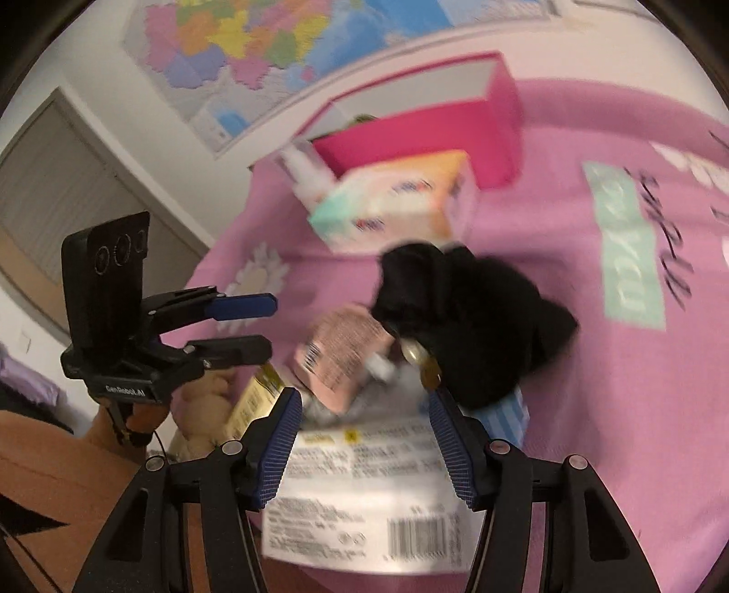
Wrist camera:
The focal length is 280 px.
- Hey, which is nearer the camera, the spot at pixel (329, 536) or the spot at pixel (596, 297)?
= spot at pixel (329, 536)
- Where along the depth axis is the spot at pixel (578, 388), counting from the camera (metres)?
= 0.115
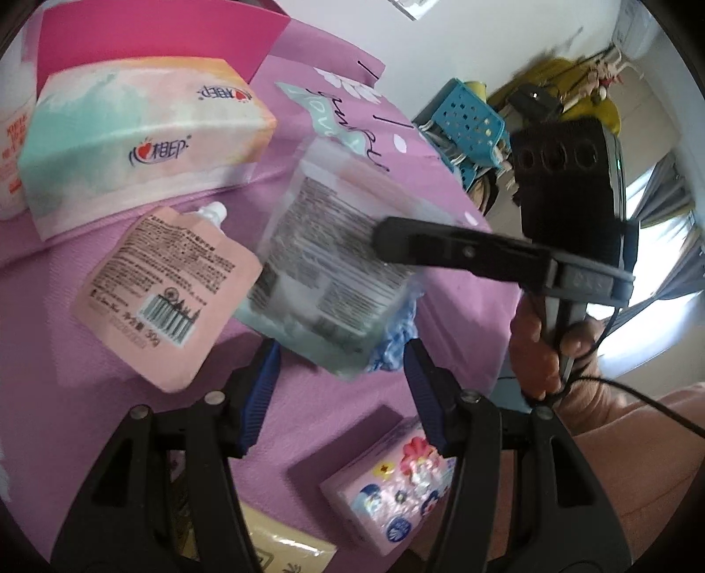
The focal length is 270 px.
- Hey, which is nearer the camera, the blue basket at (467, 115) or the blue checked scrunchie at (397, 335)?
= blue checked scrunchie
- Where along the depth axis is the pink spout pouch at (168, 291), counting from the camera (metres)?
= 0.090
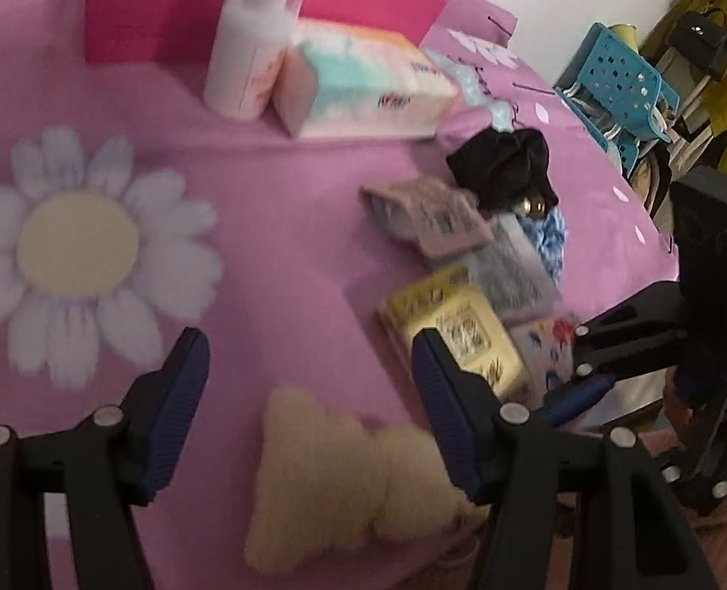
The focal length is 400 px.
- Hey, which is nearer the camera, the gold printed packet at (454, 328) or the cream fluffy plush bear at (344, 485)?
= cream fluffy plush bear
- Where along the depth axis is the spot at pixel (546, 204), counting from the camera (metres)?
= 0.282
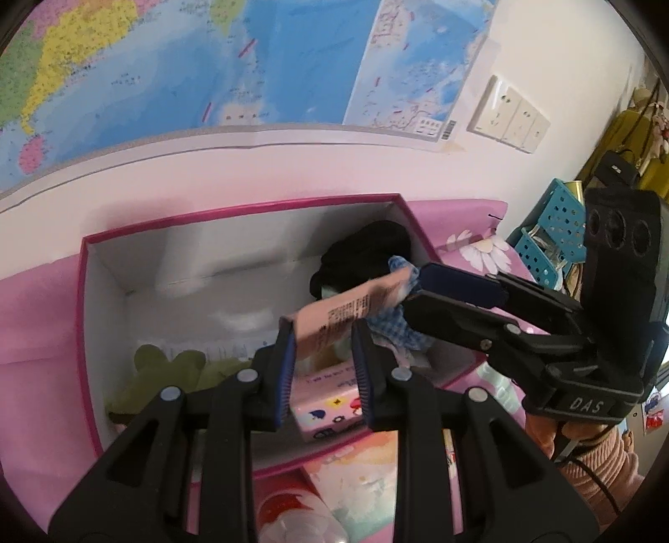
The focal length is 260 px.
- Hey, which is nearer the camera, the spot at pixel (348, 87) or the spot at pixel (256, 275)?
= spot at pixel (348, 87)
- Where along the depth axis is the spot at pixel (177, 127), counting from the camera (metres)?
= 0.147
